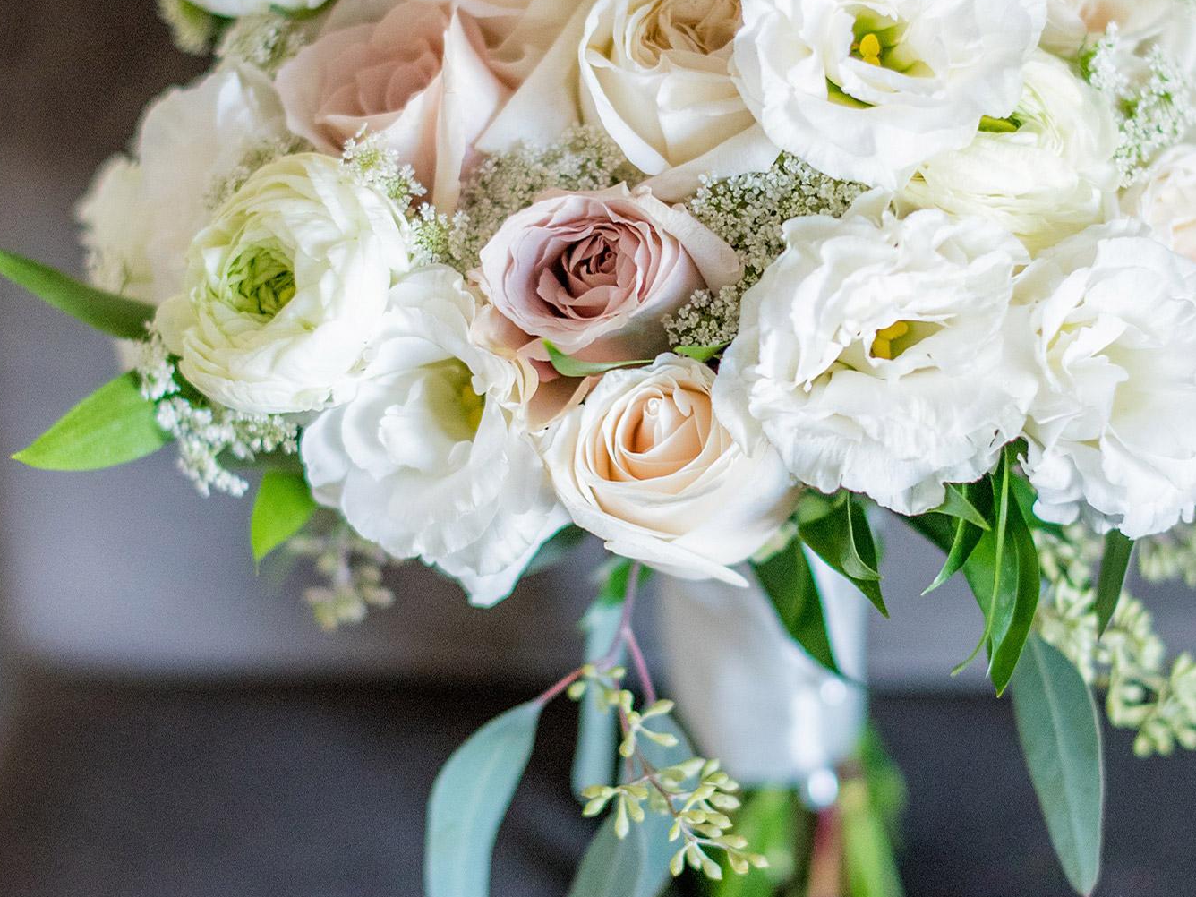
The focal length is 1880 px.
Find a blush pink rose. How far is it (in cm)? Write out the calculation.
Position in the image: (599, 274)
Edge pixels: (482, 289), (733, 253)
Apparent span = √((733 - 482)² + (289 - 253)²) = 254 px
Physical span ≈ 4.7 cm
Depth = focal length · physical span / apparent span = 1880 · 4.7 / 254 = 34.8 cm
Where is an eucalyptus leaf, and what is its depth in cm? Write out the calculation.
Position in the image: (1062, 756)
Edge pixels: (1038, 638), (1089, 893)
Apparent span = √((1089 - 1038)² + (893 - 638)²) = 260 px
Physical span ≈ 5.7 cm
Depth = focal length · physical span / apparent span = 1880 · 5.7 / 260 = 41.2 cm
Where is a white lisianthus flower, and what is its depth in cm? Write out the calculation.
Position in the image: (437, 445)
Edge pixels: (394, 285), (482, 604)
Apparent span = √((482 - 394)² + (604 - 285)²) = 331 px
Physical span ≈ 6.3 cm
Depth = focal length · physical span / apparent span = 1880 · 6.3 / 331 = 35.8 cm
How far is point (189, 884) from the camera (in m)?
0.560
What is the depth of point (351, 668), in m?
0.640
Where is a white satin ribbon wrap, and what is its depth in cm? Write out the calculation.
Position in the image: (763, 677)
Edge pixels: (656, 593), (854, 746)
Apparent span = √((854 - 656)² + (746 - 593)²) = 250 px
Physical span ≈ 6.7 cm
Depth = focal length · physical span / apparent span = 1880 · 6.7 / 250 = 50.4 cm
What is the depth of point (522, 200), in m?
0.358
